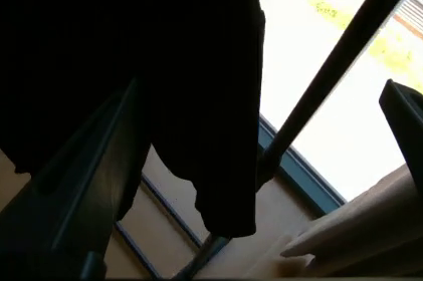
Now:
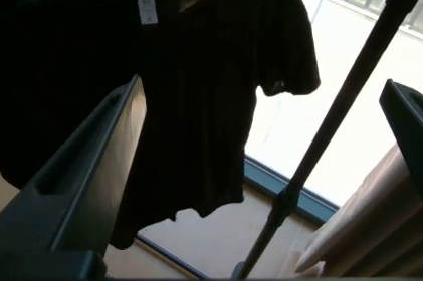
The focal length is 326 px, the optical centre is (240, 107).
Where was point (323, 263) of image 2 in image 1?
[312, 257]
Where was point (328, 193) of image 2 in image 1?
[340, 188]
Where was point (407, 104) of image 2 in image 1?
on the gripper
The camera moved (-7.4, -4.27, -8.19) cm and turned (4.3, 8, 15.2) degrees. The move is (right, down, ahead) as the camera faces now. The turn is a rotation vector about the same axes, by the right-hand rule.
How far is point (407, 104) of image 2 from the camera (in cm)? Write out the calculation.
Match in image 1: it moves with the camera, so can't triangulate
Estimated depth ~ 11.4 cm
